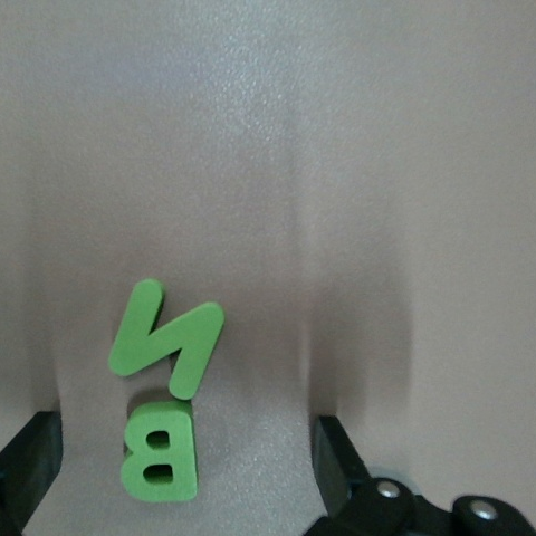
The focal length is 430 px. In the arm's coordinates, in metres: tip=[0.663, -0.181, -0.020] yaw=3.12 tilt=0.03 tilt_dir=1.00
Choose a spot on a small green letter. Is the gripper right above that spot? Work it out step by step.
Small green letter: at (159, 471)
Where the gripper would land: (188, 436)
Gap right in the image: about -0.008 m
Gap up in the image: about -0.002 m
Image right, in the arm's axes = (cos(yaw), sin(yaw)) = (cos(3.12), sin(3.12)) = (-1.000, 0.022)
Image up, in the arm's axes = (-sin(yaw), cos(yaw)) = (-0.022, -1.000)
Move = gap right * image right + gap up * image up = -0.008 * (-1.000, 0.022) + (-0.002) * (-0.022, -1.000) = (0.008, 0.002) m
Target = tip + move = (0.663, -0.181) + (0.008, 0.002) = (0.671, -0.179) m
Distance to move = sqrt(0.008^2 + 0.002^2) = 0.008 m
Lined up (within 0.02 m)? 0.008 < 0.02, so yes
